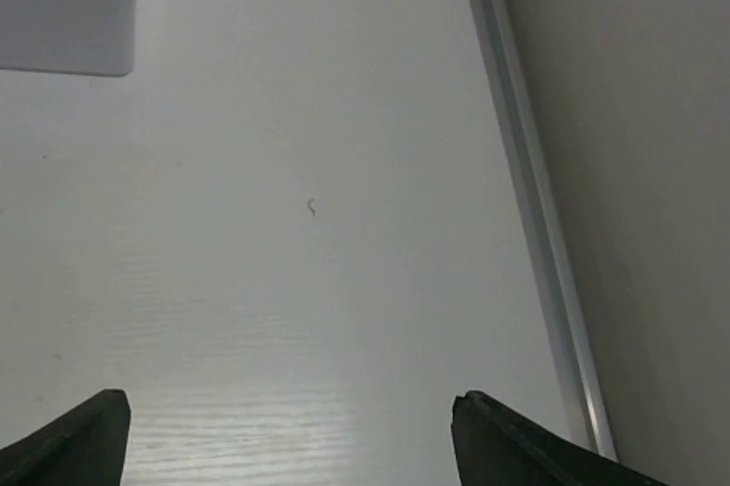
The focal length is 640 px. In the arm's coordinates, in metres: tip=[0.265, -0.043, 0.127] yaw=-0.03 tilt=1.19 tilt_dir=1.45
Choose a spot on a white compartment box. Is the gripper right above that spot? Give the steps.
White compartment box: at (5, 13)
Spot straight below the gripper: (222, 461)
Offset right in the picture ≈ -0.108 m
Offset up in the picture ≈ 0.191 m
Picture right, in the arm's axes = (cos(yaw), sin(yaw)) = (cos(-0.03), sin(-0.03)) = (1.000, -0.030)
Picture up, in the arm's axes = (-sin(yaw), cos(yaw)) = (0.030, 1.000)
Move = offset right × picture right + offset up × picture up = -0.108 × (1.000, -0.030) + 0.191 × (0.030, 1.000) = (-0.102, 0.194) m
Goal = tip + move = (0.265, -0.043) + (-0.102, 0.194) = (0.163, 0.151) m
Length of the move = √((-0.102)² + 0.194²) = 0.219 m
Lined up (within 0.02 m)? 0.219 ≥ 0.02, so no
